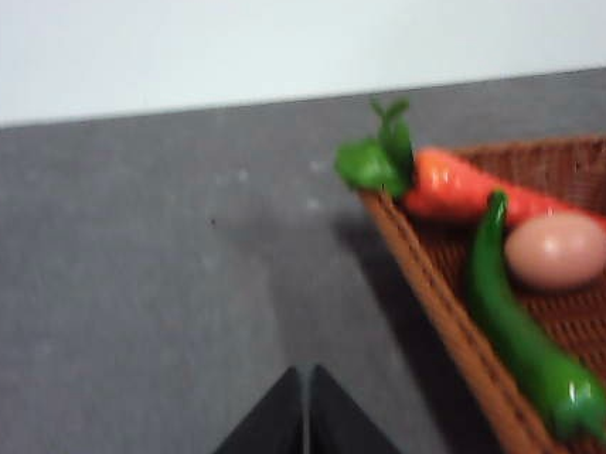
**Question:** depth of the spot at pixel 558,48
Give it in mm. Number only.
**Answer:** 799

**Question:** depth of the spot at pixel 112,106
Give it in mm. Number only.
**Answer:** 739

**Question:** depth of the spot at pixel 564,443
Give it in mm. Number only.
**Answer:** 270

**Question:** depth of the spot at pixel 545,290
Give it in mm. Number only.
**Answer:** 355

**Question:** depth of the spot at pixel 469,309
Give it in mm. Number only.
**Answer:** 327

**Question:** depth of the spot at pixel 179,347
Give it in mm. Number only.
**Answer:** 365

